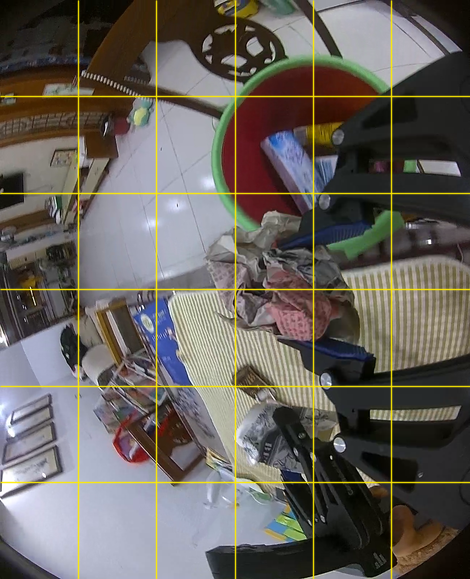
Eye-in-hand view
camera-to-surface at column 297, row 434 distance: 13 cm
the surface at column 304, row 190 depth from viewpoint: 29 cm
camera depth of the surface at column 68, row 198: 222 cm
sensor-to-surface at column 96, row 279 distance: 327 cm
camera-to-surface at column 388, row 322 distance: 22 cm
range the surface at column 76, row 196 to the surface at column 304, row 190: 304 cm
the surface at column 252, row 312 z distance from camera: 12 cm
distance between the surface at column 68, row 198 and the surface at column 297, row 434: 328 cm
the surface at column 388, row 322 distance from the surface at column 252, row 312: 21 cm
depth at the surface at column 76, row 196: 222 cm
